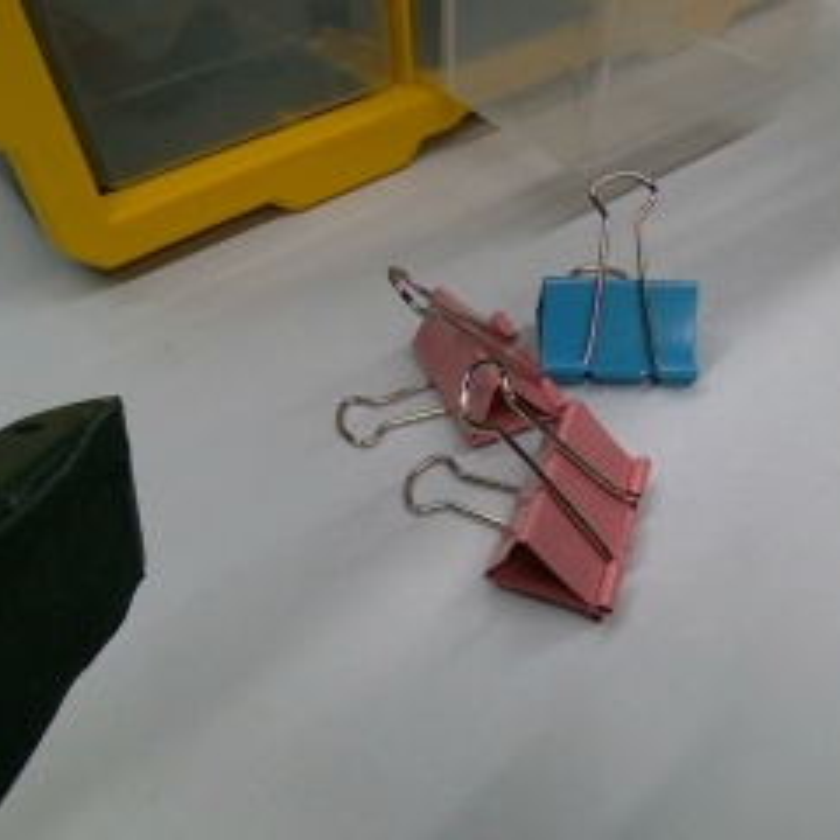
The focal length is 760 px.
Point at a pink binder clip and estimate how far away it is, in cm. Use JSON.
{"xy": [558, 558], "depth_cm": 15.5}
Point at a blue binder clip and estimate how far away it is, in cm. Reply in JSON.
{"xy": [614, 320], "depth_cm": 20.4}
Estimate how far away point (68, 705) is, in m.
0.150
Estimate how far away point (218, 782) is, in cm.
14.0
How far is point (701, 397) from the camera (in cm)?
20.4
